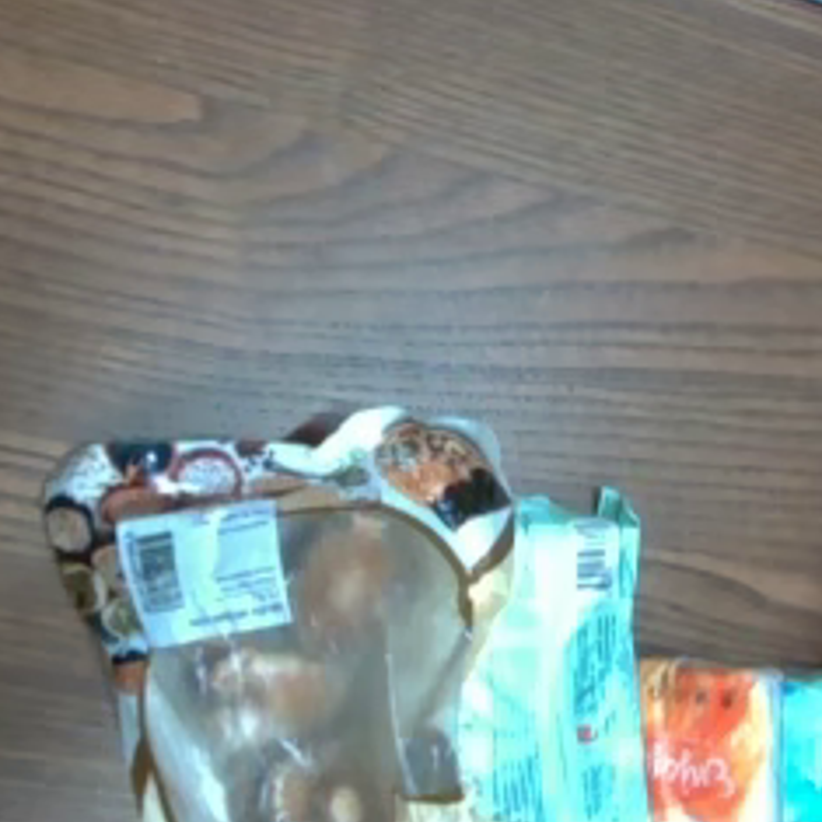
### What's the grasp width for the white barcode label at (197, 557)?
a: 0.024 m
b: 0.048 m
b: 0.048 m

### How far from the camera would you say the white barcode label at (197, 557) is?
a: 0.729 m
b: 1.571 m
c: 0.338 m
c: 0.338 m

